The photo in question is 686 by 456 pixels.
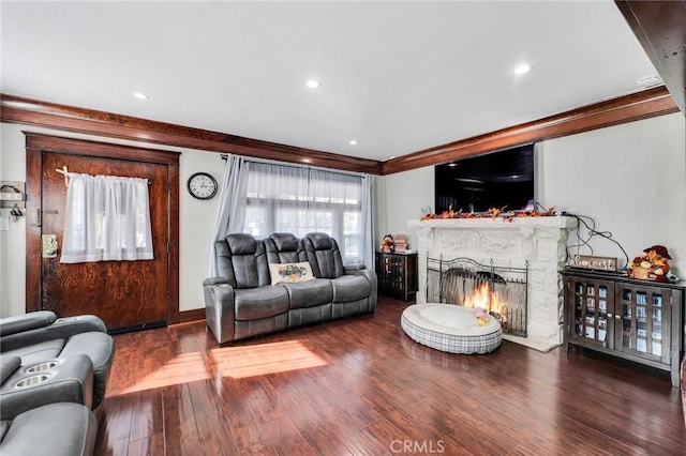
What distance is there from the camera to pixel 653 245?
2668 millimetres

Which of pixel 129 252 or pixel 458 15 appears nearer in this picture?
pixel 458 15

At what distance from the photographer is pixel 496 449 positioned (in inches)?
63.9

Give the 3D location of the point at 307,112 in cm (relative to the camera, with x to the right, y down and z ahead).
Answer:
(-39, -125, 316)

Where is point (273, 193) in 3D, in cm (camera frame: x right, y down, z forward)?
(-105, -53, 442)

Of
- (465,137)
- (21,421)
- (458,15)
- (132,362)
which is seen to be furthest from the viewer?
(465,137)

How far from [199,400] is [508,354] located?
2766 millimetres

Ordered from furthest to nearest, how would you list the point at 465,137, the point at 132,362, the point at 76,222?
the point at 465,137 > the point at 76,222 > the point at 132,362

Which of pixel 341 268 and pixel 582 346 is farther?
pixel 341 268

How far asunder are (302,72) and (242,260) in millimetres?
2418

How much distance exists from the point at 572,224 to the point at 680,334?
3.97 ft

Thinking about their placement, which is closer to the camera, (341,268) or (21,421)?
(21,421)

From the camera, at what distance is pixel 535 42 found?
192 centimetres

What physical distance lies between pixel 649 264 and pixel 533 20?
2234 mm

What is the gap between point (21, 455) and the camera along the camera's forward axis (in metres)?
0.89

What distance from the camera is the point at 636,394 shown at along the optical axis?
2.16m

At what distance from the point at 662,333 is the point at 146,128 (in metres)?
5.43

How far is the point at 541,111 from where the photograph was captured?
10.2 feet

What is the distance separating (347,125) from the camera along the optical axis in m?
3.57

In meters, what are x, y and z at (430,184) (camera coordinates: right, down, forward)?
(1.43, -0.71, 4.76)

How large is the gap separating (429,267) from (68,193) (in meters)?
4.60

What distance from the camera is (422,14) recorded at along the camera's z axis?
1.68 m

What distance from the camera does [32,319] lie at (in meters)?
1.90
